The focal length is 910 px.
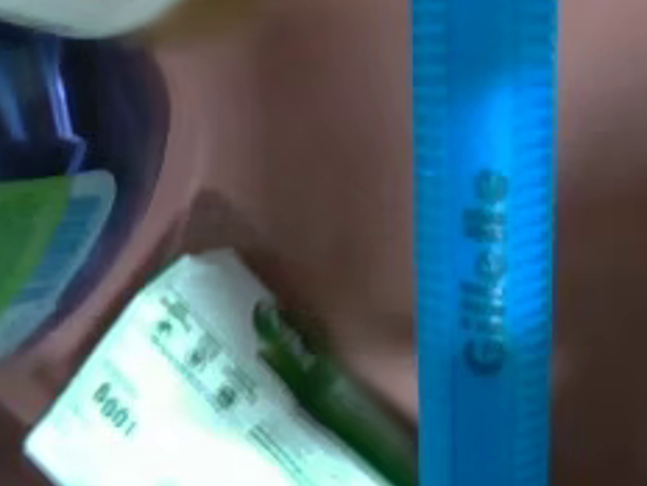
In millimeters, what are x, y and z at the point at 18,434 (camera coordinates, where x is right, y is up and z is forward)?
(-70, -45, 219)

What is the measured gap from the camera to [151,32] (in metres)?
0.181

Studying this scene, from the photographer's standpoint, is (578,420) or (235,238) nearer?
(578,420)

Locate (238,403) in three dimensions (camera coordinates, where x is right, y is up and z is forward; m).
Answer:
(-0.015, -0.029, 0.166)

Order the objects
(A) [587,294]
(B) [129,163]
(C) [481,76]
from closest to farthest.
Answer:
(C) [481,76] < (A) [587,294] < (B) [129,163]

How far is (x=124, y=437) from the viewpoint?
0.176m

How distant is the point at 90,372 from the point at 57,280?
0.84 inches

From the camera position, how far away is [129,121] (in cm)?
19.0

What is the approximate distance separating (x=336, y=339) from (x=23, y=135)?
0.228ft

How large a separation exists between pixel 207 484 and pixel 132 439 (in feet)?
0.056

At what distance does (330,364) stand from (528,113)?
12.6 centimetres

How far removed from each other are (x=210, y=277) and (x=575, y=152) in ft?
0.237

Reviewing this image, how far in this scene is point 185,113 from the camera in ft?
0.654

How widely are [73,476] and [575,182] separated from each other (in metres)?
0.113

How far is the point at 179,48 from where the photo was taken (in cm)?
19.8

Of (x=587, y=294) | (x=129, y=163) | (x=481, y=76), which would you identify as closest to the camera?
(x=481, y=76)

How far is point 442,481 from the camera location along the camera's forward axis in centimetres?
6.7

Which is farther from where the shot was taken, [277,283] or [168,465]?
[277,283]

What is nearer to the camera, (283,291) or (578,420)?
(578,420)

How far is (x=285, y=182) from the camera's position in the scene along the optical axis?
19.1 cm

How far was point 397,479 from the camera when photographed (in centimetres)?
16.3

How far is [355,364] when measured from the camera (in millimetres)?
188

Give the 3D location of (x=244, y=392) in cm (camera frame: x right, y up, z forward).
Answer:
(-1.4, -2.7, 16.6)
